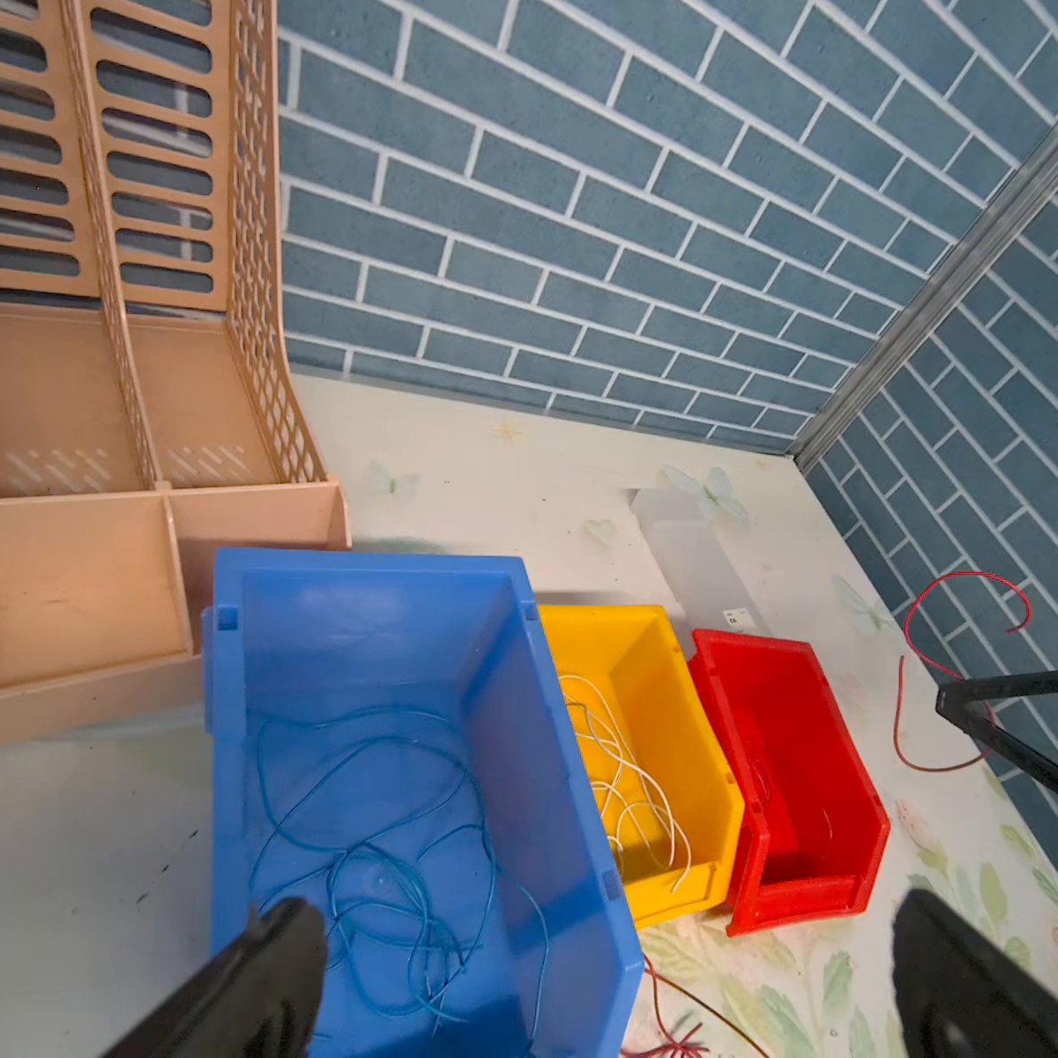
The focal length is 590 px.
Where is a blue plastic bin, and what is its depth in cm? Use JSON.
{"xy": [385, 637], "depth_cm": 33.8}
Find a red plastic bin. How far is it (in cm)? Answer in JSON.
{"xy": [814, 828], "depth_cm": 44.0}
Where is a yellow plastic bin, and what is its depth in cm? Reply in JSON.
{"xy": [614, 644], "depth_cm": 42.9}
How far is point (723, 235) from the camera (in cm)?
57.7
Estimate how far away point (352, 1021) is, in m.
0.08
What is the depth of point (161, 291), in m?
0.44
